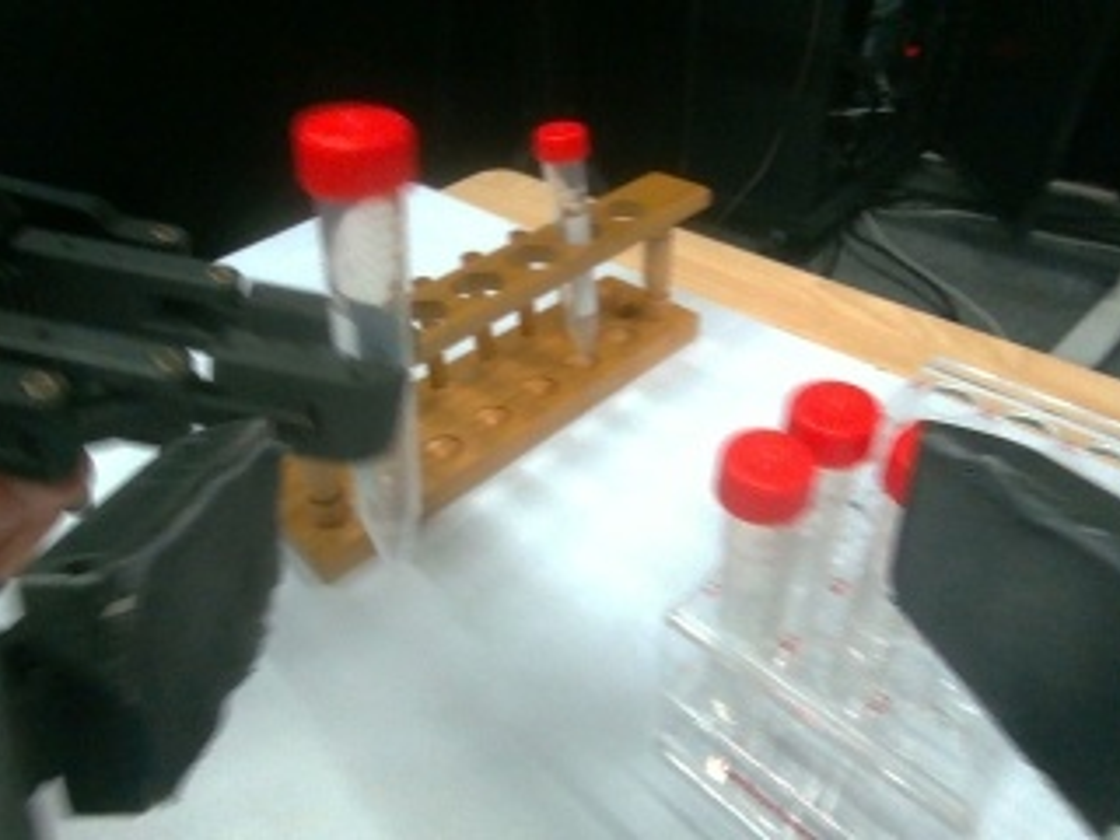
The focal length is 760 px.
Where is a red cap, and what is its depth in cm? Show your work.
Location: (355, 138)
Endpoints: (295, 150), (414, 150)
Span in the image = 414 - 295 = 119 px
Actual span ≈ 2.2 cm
Depth = focal length * actual span / span in the image = 760 * 2.2 / 119 = 14.1 cm
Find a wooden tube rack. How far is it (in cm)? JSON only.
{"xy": [509, 386], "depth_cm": 37.5}
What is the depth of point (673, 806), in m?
0.232
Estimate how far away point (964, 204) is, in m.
1.805
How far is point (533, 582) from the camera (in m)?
0.302
